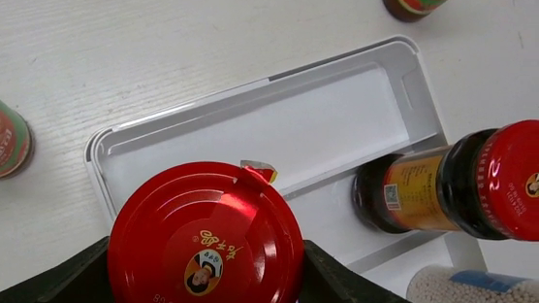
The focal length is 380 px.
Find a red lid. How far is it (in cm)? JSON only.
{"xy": [206, 249], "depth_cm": 12.1}
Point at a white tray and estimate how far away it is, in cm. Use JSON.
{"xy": [320, 118], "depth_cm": 32.2}
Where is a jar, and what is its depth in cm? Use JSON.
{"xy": [475, 185], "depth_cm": 20.2}
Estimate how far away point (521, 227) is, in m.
0.196
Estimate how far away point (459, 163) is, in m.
0.214
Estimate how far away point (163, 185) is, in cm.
12.5
